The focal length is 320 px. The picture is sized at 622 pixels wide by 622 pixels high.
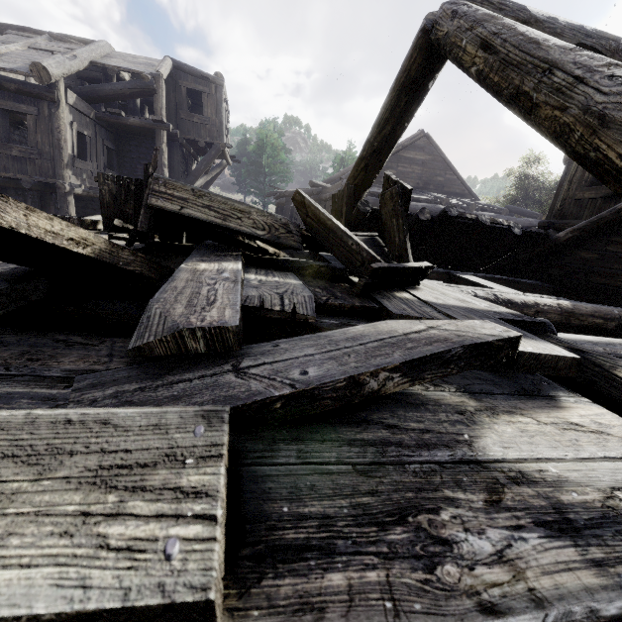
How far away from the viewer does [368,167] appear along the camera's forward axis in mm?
5305

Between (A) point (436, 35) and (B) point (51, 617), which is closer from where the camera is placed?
(B) point (51, 617)

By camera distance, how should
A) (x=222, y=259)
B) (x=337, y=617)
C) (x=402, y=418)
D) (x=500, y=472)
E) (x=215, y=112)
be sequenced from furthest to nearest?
(x=215, y=112)
(x=222, y=259)
(x=402, y=418)
(x=500, y=472)
(x=337, y=617)

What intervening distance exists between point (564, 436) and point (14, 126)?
21807 millimetres

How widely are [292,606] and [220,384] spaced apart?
1.99 feet

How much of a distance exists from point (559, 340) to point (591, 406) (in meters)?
0.73

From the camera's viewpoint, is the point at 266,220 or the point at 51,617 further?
the point at 266,220

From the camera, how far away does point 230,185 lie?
78538 mm

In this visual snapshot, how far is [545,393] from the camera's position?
4.96ft

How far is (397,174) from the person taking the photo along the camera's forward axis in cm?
1749

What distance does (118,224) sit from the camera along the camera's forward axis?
3.05 m

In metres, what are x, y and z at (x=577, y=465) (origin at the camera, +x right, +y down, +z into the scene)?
(0.85, 0.49, 1.01)

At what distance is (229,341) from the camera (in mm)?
1125

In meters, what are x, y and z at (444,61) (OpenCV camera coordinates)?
(1.57, -2.94, 3.75)

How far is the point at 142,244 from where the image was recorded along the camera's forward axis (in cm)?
275

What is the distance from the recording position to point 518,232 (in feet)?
21.9

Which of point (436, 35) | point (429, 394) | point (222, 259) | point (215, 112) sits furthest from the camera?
point (215, 112)

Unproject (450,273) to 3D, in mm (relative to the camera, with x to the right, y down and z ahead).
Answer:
(2649, -707, 6025)

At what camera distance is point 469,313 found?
6.56 ft

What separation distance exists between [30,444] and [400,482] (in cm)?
83

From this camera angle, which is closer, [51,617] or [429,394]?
[51,617]

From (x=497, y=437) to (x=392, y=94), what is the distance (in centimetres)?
454

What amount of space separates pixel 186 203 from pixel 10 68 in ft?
40.6
